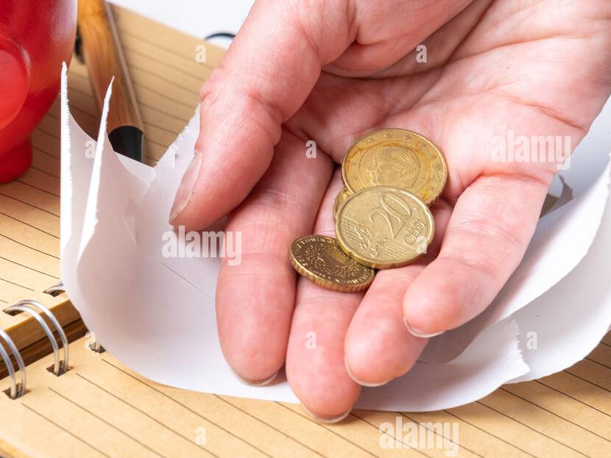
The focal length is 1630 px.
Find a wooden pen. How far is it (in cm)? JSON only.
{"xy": [107, 64], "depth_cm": 46.2}
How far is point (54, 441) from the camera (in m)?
0.32
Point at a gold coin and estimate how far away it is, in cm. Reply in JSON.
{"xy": [395, 163], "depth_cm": 38.8}
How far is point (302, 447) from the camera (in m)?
0.32
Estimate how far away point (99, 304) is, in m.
0.34
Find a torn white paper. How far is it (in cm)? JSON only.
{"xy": [183, 288], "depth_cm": 36.1}
